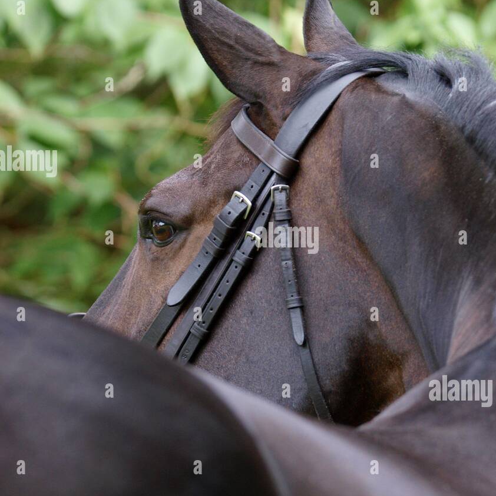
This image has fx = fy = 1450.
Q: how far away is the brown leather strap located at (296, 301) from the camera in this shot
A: It's 1578 mm away.
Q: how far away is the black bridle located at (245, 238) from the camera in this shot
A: It's 1606 mm away.
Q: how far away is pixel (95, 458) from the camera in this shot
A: It's 1026 mm away.
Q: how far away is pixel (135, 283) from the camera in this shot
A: It's 1716 mm away.
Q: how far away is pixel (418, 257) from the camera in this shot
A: It's 1496 mm away.
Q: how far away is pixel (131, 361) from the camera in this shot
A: It's 1070 mm away.
